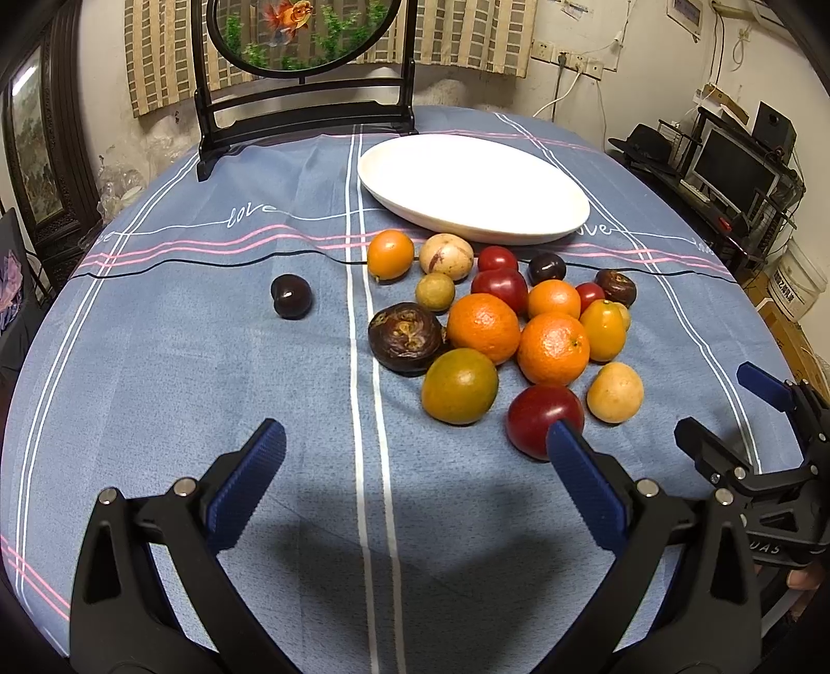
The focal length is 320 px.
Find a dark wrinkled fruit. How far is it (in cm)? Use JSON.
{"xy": [404, 333], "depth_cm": 18.1}
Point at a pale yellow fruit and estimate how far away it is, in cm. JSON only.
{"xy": [615, 394], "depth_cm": 15.5}
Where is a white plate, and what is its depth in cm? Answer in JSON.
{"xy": [471, 188], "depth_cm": 33.9}
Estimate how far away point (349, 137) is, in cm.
45.7
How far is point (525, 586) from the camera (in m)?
0.11
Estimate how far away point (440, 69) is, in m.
0.85
